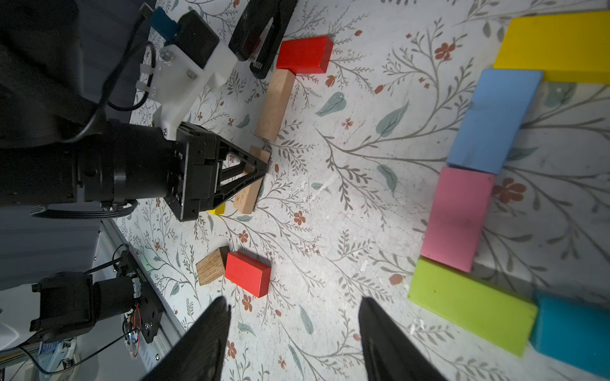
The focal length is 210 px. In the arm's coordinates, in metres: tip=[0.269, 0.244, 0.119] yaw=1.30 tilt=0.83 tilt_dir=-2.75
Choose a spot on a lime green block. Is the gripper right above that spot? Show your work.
Lime green block: at (490, 311)
Going straight down, the gripper lands at: (367, 267)
Gap right in the picture ≈ 0.076 m
Gap up in the picture ≈ -0.013 m
Picture right, in the arm's axes = (cos(yaw), sin(yaw)) = (cos(1.30), sin(1.30)) = (0.267, 0.964)
Picture up, in the arm's axes = (-sin(yaw), cos(yaw)) = (-0.964, 0.267)
Move = gap right × picture right + gap up × picture up = 0.076 × (0.267, 0.964) + (-0.013) × (-0.964, 0.267) = (0.033, 0.070) m
Target = tip + move = (0.269, 0.244) + (0.033, 0.070) = (0.302, 0.314) m
Distance to move = √(0.033² + 0.070²) = 0.077 m
Lined up (within 0.02 m)? 0.077 ≥ 0.02, so no
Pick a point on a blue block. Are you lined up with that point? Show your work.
Blue block: at (505, 90)
Going straight down, the gripper lands at: (367, 267)
Gap right in the picture ≈ 0.095 m
Gap up in the picture ≈ 0.113 m
Picture right, in the arm's axes = (cos(yaw), sin(yaw)) = (cos(1.30), sin(1.30)) = (0.267, 0.964)
Picture up, in the arm's axes = (-sin(yaw), cos(yaw)) = (-0.964, 0.267)
Move = gap right × picture right + gap up × picture up = 0.095 × (0.267, 0.964) + 0.113 × (-0.964, 0.267) = (-0.084, 0.122) m
Target = tip + move = (0.269, 0.244) + (-0.084, 0.122) = (0.185, 0.366) m
Distance to move = √((-0.084)² + 0.122²) = 0.148 m
Lined up (within 0.02 m)? 0.148 ≥ 0.02, so no
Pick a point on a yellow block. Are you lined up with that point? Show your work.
Yellow block: at (532, 50)
Going straight down, the gripper lands at: (367, 267)
Gap right in the picture ≈ 0.110 m
Gap up in the picture ≈ 0.132 m
Picture right, in the arm's axes = (cos(yaw), sin(yaw)) = (cos(1.30), sin(1.30)) = (0.267, 0.964)
Picture up, in the arm's axes = (-sin(yaw), cos(yaw)) = (-0.964, 0.267)
Move = gap right × picture right + gap up × picture up = 0.110 × (0.267, 0.964) + 0.132 × (-0.964, 0.267) = (-0.098, 0.141) m
Target = tip + move = (0.269, 0.244) + (-0.098, 0.141) = (0.171, 0.385) m
Distance to move = √((-0.098)² + 0.141²) = 0.172 m
Lined up (within 0.02 m)? 0.172 ≥ 0.02, so no
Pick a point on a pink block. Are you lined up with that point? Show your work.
Pink block: at (464, 187)
Going straight down, the gripper lands at: (367, 267)
Gap right in the picture ≈ 0.071 m
Gap up in the picture ≈ 0.058 m
Picture right, in the arm's axes = (cos(yaw), sin(yaw)) = (cos(1.30), sin(1.30)) = (0.267, 0.964)
Picture up, in the arm's axes = (-sin(yaw), cos(yaw)) = (-0.964, 0.267)
Move = gap right × picture right + gap up × picture up = 0.071 × (0.267, 0.964) + 0.058 × (-0.964, 0.267) = (-0.037, 0.084) m
Target = tip + move = (0.269, 0.244) + (-0.037, 0.084) = (0.232, 0.328) m
Distance to move = √((-0.037)² + 0.084²) = 0.092 m
Lined up (within 0.02 m)? 0.092 ≥ 0.02, so no
